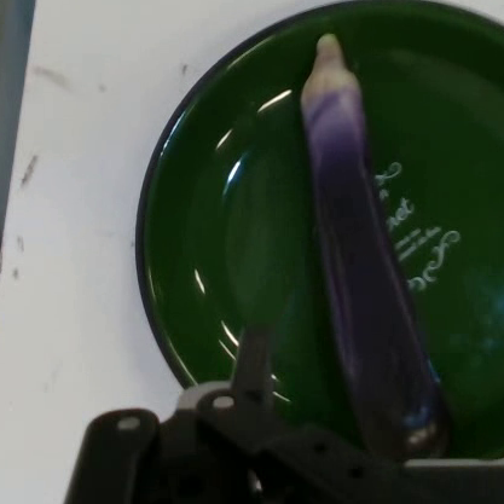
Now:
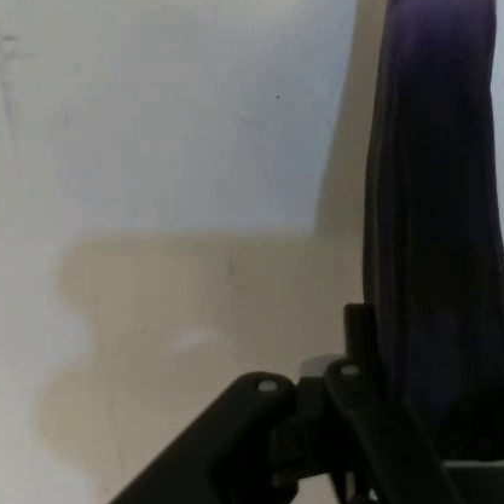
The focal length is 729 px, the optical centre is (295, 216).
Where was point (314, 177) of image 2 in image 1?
out of view
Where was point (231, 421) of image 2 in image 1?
on the gripper
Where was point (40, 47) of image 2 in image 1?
out of view
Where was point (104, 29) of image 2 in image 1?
out of view
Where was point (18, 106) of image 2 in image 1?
out of view
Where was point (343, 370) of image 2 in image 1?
on the gripper
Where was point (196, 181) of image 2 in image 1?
out of view
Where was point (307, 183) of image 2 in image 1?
out of view
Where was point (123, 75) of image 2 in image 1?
out of view
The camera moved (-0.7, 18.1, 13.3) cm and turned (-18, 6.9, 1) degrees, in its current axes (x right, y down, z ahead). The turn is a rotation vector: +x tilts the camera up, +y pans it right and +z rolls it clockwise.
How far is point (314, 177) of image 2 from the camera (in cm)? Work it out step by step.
In image 1: out of view, so can't triangulate
Estimated depth ≈ 23.9 cm
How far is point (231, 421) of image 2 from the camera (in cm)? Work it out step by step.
In image 1: it moves with the camera, so can't triangulate
Estimated depth ≈ 12.3 cm
